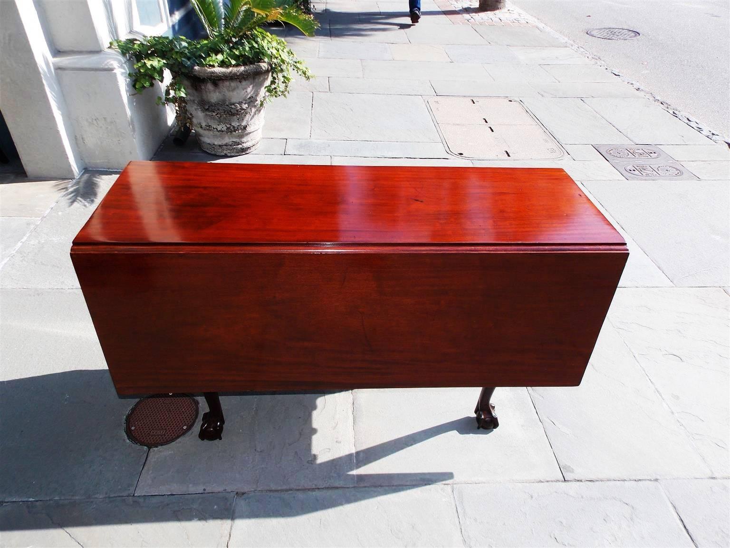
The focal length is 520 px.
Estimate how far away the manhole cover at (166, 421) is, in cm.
254.5
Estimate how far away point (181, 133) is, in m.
5.023
